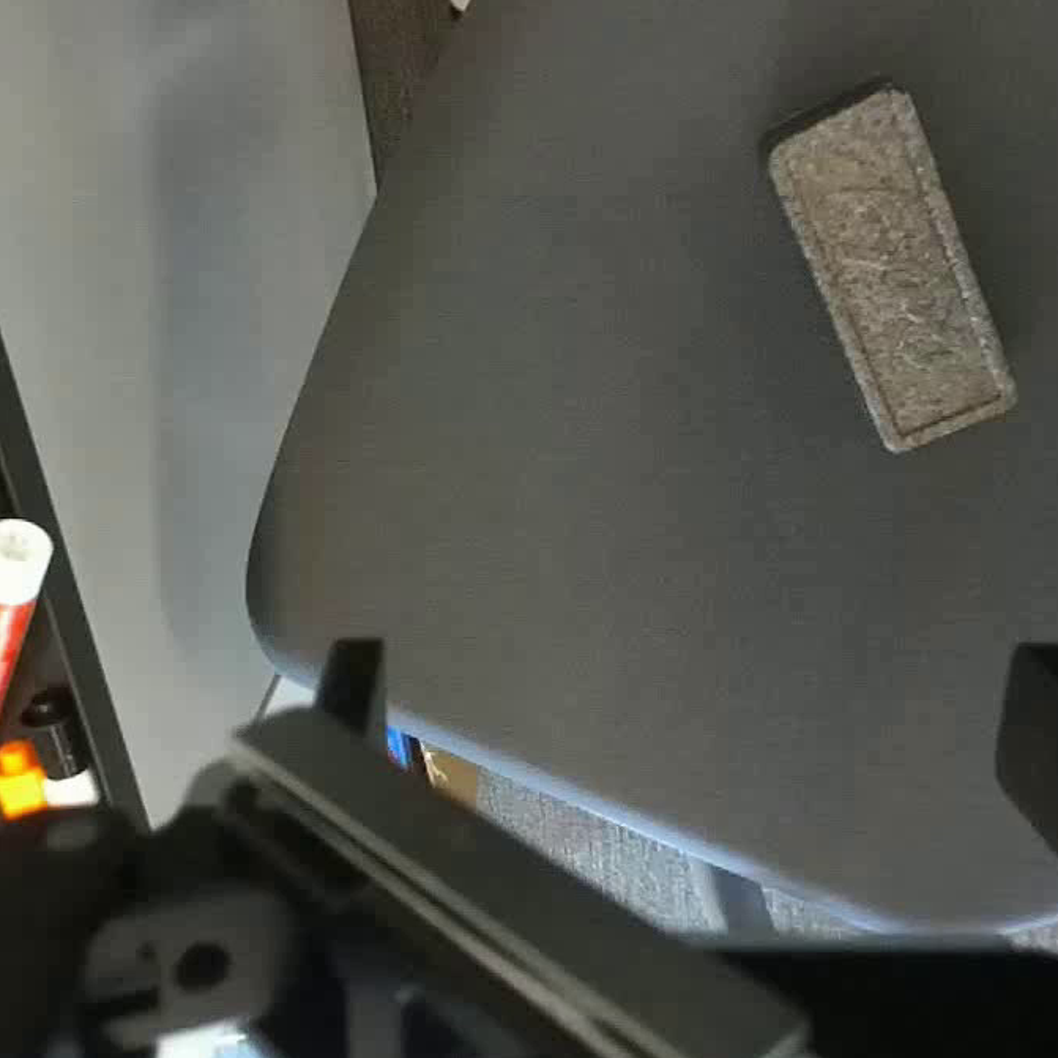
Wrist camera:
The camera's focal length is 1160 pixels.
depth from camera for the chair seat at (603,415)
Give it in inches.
19.0 in
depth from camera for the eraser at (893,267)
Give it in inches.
17.0 in
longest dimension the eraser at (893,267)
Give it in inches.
5.4 in
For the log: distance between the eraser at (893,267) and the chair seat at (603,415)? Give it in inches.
4.9 in
